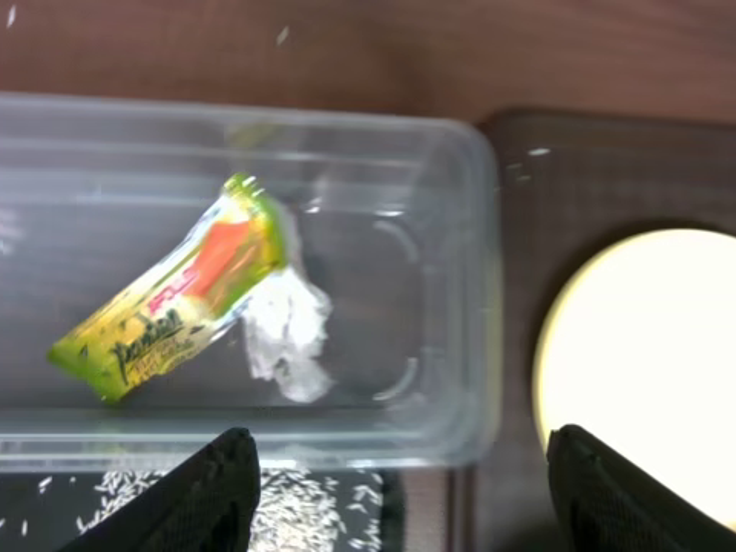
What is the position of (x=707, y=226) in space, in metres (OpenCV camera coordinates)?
(0.211, -0.031, 0.294)

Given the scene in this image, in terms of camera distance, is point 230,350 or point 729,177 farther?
point 729,177

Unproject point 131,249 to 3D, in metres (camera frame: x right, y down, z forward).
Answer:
(-0.131, -0.015, 0.285)

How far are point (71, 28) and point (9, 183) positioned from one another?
0.342 ft

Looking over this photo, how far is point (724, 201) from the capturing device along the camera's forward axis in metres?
0.296

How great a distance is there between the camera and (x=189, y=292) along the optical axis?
24.7 cm

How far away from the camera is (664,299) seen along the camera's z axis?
28.5 cm

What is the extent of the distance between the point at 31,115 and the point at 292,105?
0.459 ft

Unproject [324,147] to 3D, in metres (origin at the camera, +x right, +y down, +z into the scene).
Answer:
(-0.018, -0.055, 0.215)

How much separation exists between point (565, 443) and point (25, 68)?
14.10 inches

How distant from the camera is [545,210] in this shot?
0.293 meters

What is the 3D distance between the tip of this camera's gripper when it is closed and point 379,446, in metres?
0.091

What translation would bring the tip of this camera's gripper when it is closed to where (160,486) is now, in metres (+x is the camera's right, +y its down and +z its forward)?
(-0.034, -0.005, -0.025)

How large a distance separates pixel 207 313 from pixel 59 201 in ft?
0.387

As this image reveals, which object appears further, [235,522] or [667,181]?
[667,181]

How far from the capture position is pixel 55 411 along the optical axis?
271 millimetres

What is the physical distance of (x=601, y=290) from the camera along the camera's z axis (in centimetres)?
27.9

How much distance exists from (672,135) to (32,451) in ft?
1.339

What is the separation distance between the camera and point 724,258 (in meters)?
0.281

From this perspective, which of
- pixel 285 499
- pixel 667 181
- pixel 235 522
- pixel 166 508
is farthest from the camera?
pixel 667 181

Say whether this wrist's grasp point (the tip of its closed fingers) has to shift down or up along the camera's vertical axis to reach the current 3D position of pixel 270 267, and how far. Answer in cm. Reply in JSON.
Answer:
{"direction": "up", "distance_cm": 3.8}

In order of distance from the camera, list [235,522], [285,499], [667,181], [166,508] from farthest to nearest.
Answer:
[667,181] → [285,499] → [235,522] → [166,508]

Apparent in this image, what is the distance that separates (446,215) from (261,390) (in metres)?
0.134

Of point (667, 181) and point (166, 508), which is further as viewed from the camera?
point (667, 181)

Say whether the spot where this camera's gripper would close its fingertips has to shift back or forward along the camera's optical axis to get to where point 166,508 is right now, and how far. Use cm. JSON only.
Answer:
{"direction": "back", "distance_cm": 2.6}

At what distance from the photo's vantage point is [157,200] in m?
0.287

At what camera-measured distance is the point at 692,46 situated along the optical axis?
317 millimetres
